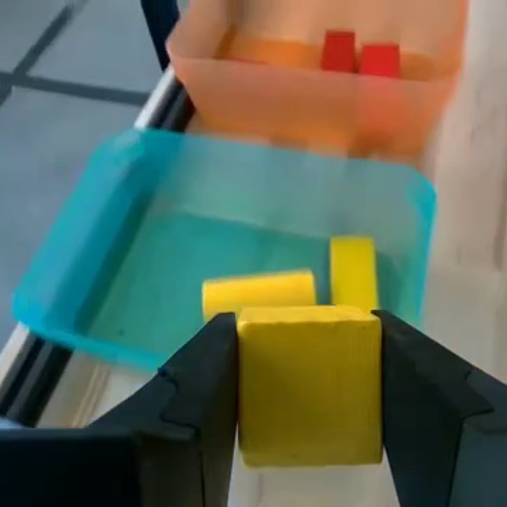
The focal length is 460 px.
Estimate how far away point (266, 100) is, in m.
0.30
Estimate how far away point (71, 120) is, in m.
1.61
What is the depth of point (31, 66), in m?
1.79
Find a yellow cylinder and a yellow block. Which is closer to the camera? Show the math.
Yellow cylinder: at (278, 289), depth ~ 24.2 cm
Yellow block: at (309, 345), depth ~ 9.0 cm
Depths: 9.0 < 24.2
Answer: yellow block
